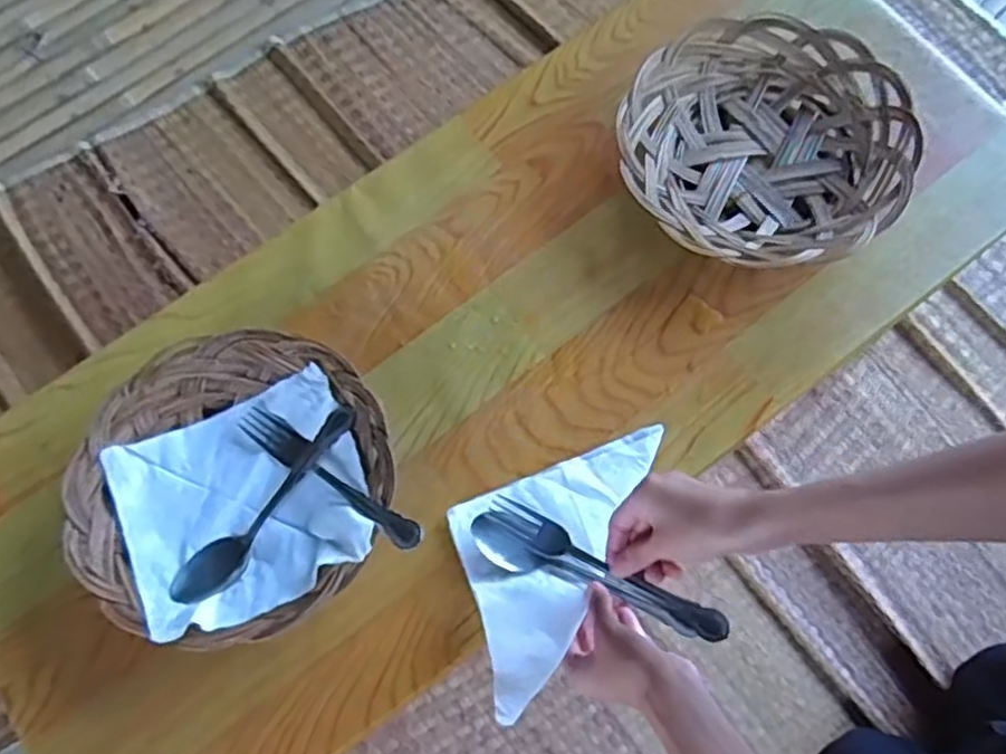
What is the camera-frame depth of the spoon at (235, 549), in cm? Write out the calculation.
Opposite edges: (353, 419), (176, 603)
Physical size across the view ≈ 18.9 cm
Apparent size = √((353 - 176)² + (603 - 419)²) = 255 px
Focal length ≈ 770 px
Depth = focal length · physical size / apparent size = 770 · 18.9 / 255 = 57.1 cm
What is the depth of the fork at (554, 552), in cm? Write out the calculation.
Opposite edges: (475, 516), (712, 643)
Physical size across the view ≈ 18.8 cm
Apparent size = √((712 - 475)² + (643 - 516)²) = 269 px
Depth = focal length · physical size / apparent size = 770 · 18.8 / 269 = 53.8 cm
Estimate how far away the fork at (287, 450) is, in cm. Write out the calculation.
Opposite edges: (246, 413), (417, 546)
Physical size across the view ≈ 16.1 cm
Apparent size = √((417 - 246)² + (546 - 413)²) = 217 px
Depth = focal length · physical size / apparent size = 770 · 16.1 / 217 = 57.1 cm
